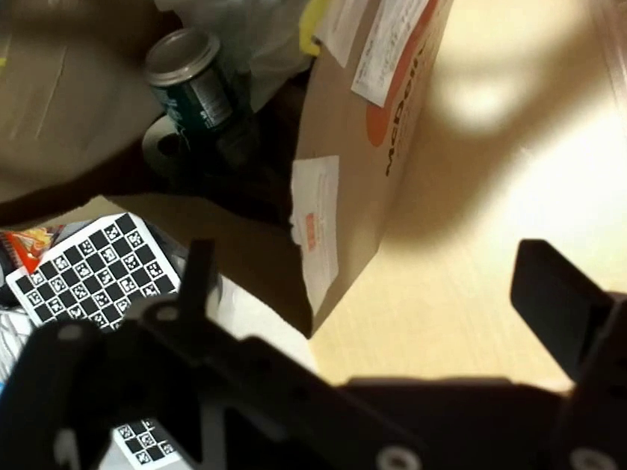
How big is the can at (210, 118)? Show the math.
Real size ≈ 10.2 cm
Edge pixels: (171, 33), (233, 169)
Apparent size = √((233 − 171)² + (169 − 33)²) = 149 px
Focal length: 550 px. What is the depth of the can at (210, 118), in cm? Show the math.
Depth = focal length × real size ÷ apparent size = 550 × 10.2 ÷ 149 = 37.7 cm
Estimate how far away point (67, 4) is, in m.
0.273
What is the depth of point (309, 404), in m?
0.083
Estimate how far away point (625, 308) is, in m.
0.119
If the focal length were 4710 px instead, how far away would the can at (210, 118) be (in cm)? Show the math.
Depth = focal length × real size ÷ apparent size = 4710 × 10.2 ÷ 149 = 322.4 cm
